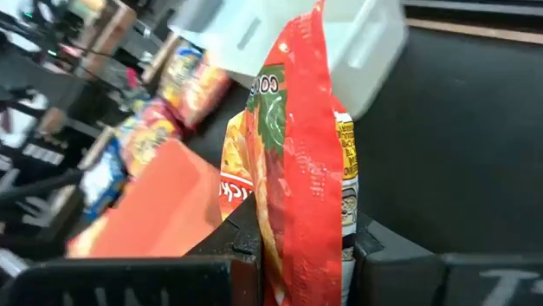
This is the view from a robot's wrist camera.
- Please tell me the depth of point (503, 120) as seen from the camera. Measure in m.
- 0.203m
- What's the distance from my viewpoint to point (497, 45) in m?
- 0.228m
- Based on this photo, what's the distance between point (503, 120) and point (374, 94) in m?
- 0.107m
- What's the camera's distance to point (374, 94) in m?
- 0.280m
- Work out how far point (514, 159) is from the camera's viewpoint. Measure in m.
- 0.190m
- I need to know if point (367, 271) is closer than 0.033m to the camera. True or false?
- false
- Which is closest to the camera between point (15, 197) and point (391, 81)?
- point (391, 81)
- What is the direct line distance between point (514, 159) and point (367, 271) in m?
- 0.195m
